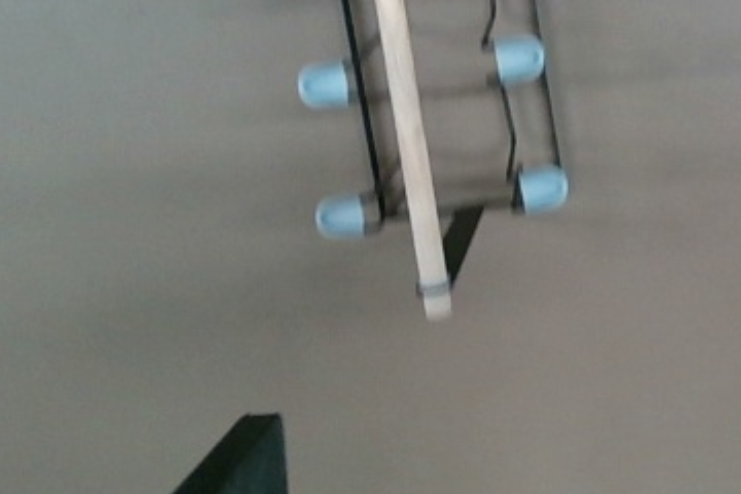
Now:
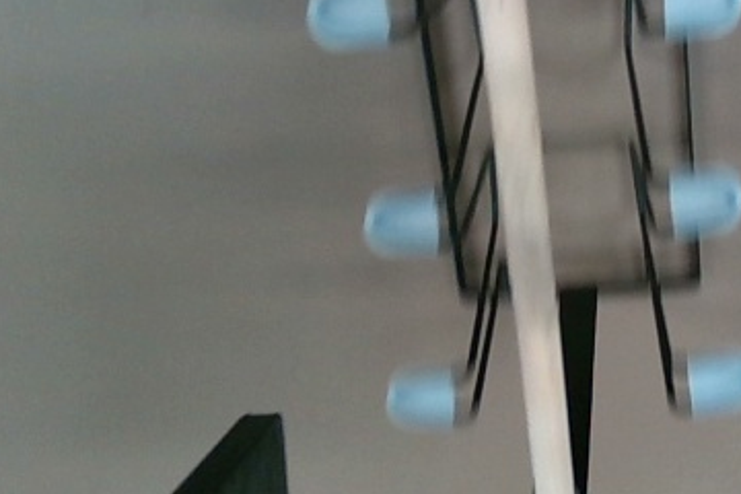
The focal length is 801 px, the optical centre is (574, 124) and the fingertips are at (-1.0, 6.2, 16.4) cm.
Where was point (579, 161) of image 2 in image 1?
[467, 105]
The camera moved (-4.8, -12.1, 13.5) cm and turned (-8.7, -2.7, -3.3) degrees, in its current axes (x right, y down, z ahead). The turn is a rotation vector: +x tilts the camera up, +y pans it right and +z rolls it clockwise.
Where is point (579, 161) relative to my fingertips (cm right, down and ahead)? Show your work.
In image 1: (467, 105)
Lens distortion: small
Without the rotation = (467, 105) rotated by (8.7, 2.7, 3.3) degrees = (509, -23)
Parallax in y = -23 - 161 = -184 px
Pixels from centre = -23 - 124 = -147 px
Depth = (focal length × move down - pixels from centre × move ahead) / parallax = (801 × (-12.1) - (-147) × 13.5) / (-184) = (-9692.1 - (-1984.5)) / (-184) = -7707.6 / (-184) = 41.9 cm
Right of the camera = (x - centre x) × depth / focal length = (579 - 574) × 41.9 / 801 = 0.3 cm
Down from the camera = (y - centre y) × depth / focal length = (161 - 124) × 41.9 / 801 = 1.9 cm
Offset = (right, down, depth) - fingertips = (0.3, 1.9, 41.9) - (-1.0, 6.2, 16.4) = (1.3, -4.3, 25.5) cm
Would the fingertips close on that exact spot? no
